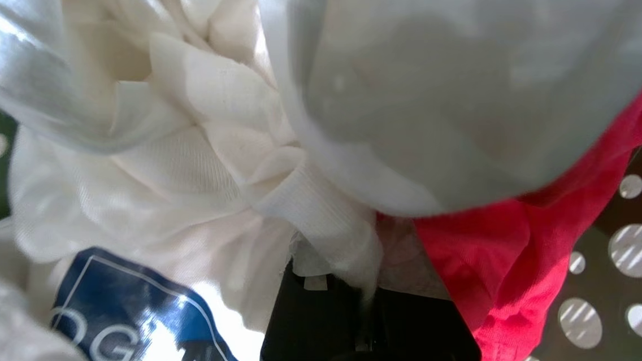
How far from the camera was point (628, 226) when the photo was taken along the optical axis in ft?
0.429

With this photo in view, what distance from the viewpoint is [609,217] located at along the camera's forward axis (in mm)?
136

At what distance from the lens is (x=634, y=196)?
0.131 m

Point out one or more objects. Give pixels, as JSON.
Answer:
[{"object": "red garment", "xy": [507, 251]}, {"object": "white shirt", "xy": [179, 172]}]

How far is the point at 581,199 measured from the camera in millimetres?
132

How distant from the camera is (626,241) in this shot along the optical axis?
0.430ft

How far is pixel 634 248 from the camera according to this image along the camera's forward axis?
12.9 cm
